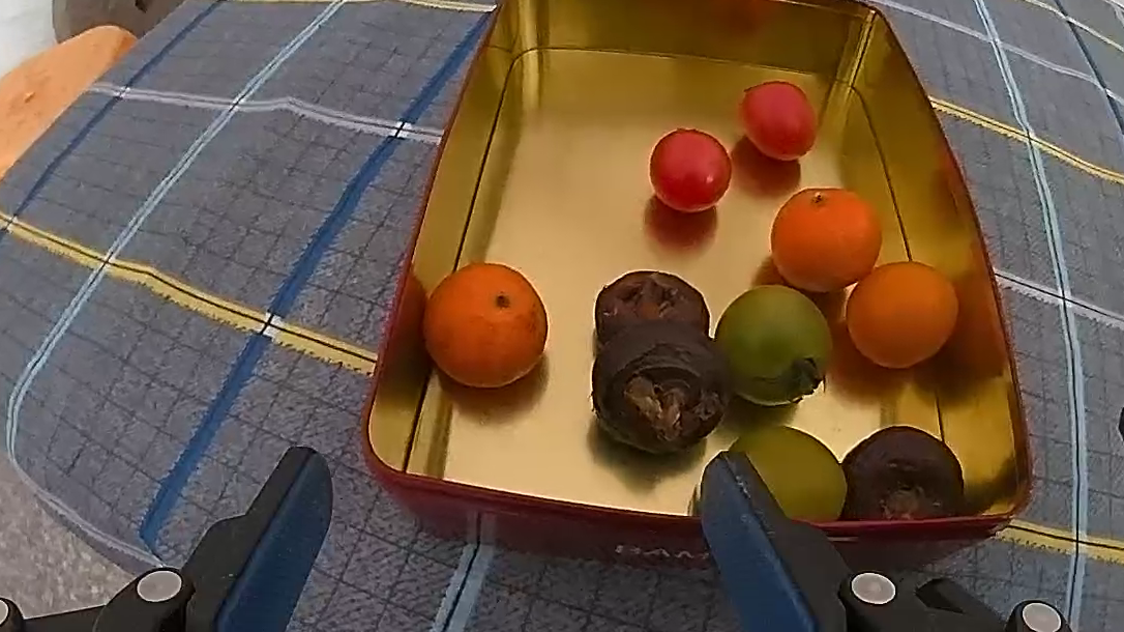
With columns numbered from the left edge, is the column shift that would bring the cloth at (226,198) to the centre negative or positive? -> positive
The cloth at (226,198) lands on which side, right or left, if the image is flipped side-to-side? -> right
